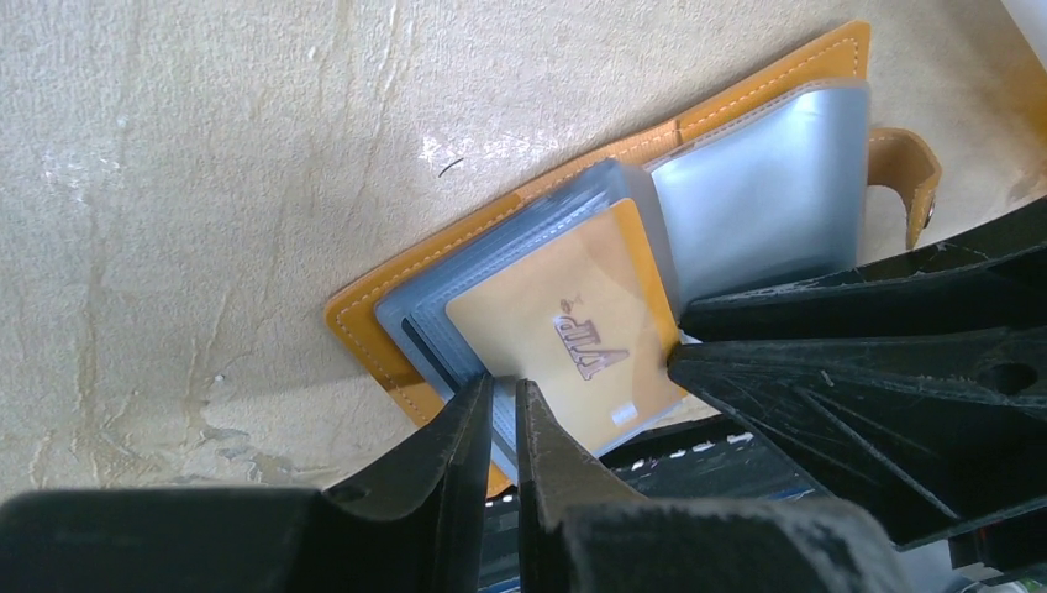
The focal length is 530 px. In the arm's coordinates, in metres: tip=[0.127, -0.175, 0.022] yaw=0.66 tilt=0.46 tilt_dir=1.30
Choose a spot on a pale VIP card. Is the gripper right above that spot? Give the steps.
Pale VIP card: pixel (564, 324)
Going straight down, the gripper lands at: (484, 352)
Gap right in the image ≈ 0.018 m
Gap up in the image ≈ 0.018 m
Image right, in the arm's axes = (cos(yaw), sin(yaw)) = (cos(0.66), sin(0.66)) = (0.790, 0.613)
Image up, in the arm's axes = (-sin(yaw), cos(yaw)) = (-0.613, 0.790)
Move = gap right × image right + gap up × image up = 0.018 × (0.790, 0.613) + 0.018 × (-0.613, 0.790) = (0.003, 0.025) m
New position = tip + move = (0.127, -0.175) + (0.003, 0.025) = (0.130, -0.150) m
Distance to move = √(0.003² + 0.025²) = 0.025 m
Lined up (within 0.02 m)? 0.025 ≥ 0.02, so no
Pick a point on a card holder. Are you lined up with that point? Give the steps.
Card holder: pixel (834, 56)
Going straight down, the gripper lands at: (484, 352)
Gap right in the image ≈ 0.098 m
Gap up in the image ≈ 0.081 m
Image right, in the arm's axes = (cos(yaw), sin(yaw)) = (cos(0.66), sin(0.66)) = (0.790, 0.613)
Image up, in the arm's axes = (-sin(yaw), cos(yaw)) = (-0.613, 0.790)
Move = gap right × image right + gap up × image up = 0.098 × (0.790, 0.613) + 0.081 × (-0.613, 0.790) = (0.028, 0.124) m
New position = tip + move = (0.127, -0.175) + (0.028, 0.124) = (0.155, -0.051) m
Distance to move = √(0.028² + 0.124²) = 0.127 m
Lined up (within 0.02 m)? 0.127 ≥ 0.02, so no
